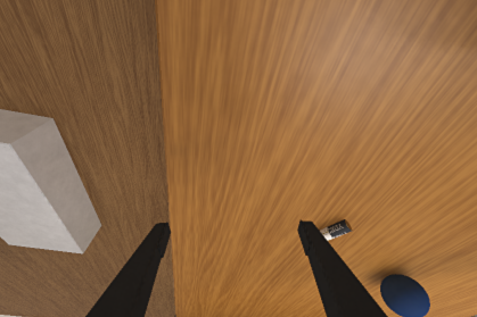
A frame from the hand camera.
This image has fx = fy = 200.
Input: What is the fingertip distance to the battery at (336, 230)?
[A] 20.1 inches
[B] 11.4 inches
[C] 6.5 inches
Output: C
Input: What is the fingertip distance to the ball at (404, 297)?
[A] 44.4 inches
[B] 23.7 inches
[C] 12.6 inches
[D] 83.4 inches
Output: C
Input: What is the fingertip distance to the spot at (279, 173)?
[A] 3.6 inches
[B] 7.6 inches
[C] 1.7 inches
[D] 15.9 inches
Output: A
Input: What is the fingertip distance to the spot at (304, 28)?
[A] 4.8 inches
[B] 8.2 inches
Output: A
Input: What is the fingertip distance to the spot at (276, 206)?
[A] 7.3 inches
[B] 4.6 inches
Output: B
